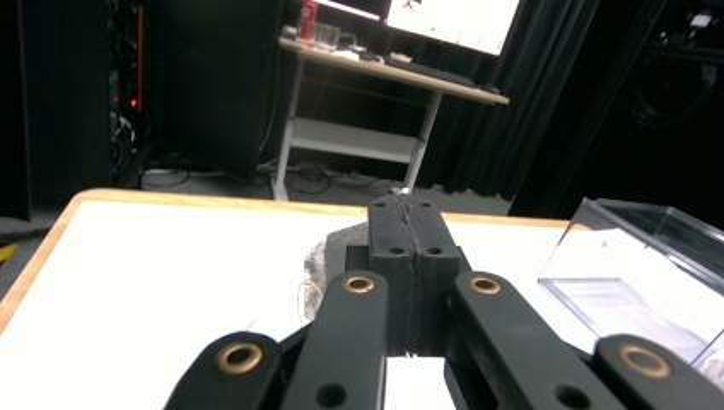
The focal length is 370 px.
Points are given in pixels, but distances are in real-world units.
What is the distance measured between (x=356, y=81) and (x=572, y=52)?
1359 mm

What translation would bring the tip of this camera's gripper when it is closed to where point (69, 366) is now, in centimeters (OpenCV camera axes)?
(-18.6, 8.9, 10.7)

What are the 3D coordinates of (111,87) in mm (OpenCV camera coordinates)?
(-903, -424, 1325)

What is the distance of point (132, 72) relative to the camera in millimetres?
1546

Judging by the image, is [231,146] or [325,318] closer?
[325,318]

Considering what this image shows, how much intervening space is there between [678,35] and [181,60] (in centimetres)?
186.2

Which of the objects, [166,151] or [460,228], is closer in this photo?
[460,228]

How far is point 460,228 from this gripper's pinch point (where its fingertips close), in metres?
0.419

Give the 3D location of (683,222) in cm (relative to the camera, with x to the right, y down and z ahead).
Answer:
(36.8, 2.0, 42.1)

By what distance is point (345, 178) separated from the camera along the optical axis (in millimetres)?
2244

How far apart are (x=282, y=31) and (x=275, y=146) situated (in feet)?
2.010

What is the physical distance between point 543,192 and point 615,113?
380mm

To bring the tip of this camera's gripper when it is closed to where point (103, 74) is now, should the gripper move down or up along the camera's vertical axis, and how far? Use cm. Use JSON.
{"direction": "up", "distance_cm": 43.5}

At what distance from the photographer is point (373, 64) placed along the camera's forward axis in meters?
1.458

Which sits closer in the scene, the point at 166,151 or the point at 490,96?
the point at 490,96

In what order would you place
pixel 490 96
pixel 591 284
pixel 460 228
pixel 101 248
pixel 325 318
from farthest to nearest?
1. pixel 490 96
2. pixel 460 228
3. pixel 591 284
4. pixel 101 248
5. pixel 325 318

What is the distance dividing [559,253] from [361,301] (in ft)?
1.317

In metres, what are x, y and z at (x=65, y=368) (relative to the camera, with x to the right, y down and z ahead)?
(-0.177, 0.097, 0.219)

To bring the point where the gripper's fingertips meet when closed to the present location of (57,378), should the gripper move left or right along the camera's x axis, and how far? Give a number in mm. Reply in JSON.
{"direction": "left", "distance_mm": 186}

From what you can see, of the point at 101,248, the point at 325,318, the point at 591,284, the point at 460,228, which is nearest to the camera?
the point at 325,318

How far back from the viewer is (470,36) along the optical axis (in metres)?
1.726

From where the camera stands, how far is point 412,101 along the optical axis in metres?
1.991

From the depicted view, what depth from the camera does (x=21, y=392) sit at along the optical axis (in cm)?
20.3

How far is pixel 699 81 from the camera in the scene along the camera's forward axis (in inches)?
47.74

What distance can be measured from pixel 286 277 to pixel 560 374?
0.310 meters

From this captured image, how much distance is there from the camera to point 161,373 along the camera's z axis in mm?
231

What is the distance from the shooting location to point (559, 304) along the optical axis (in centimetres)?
40.0
